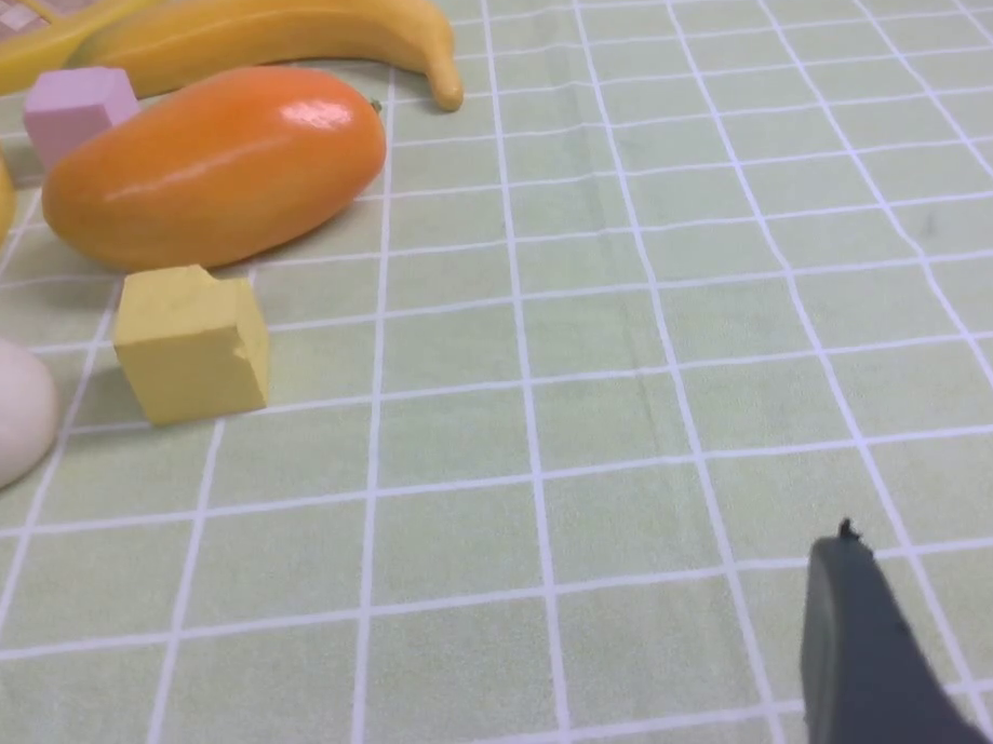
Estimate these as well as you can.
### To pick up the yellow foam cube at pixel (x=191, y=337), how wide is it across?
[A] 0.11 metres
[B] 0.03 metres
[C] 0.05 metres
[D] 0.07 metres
C

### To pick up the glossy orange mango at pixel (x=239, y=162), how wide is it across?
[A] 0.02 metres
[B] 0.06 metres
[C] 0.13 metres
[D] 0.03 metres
B

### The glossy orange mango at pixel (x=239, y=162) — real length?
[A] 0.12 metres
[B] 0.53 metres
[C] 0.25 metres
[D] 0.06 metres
A

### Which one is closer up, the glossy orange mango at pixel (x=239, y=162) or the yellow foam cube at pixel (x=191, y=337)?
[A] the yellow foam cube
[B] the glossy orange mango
A

